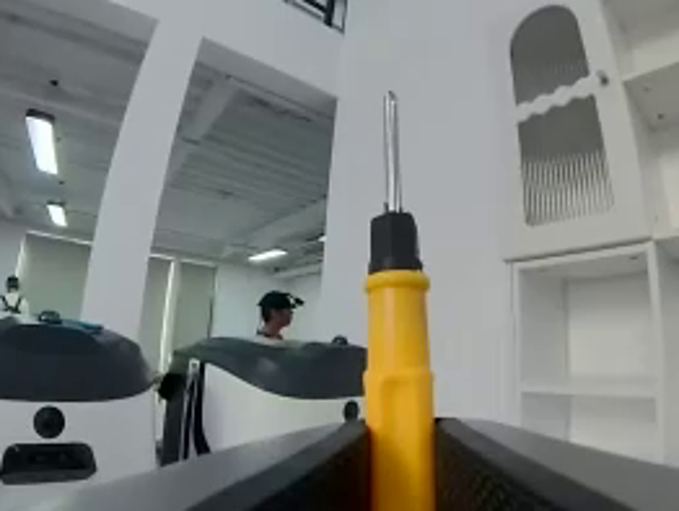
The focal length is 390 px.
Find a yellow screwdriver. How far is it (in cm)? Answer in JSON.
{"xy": [395, 364], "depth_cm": 10.7}
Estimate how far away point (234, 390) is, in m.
0.826
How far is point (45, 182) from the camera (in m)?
3.301
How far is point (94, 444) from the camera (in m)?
0.534
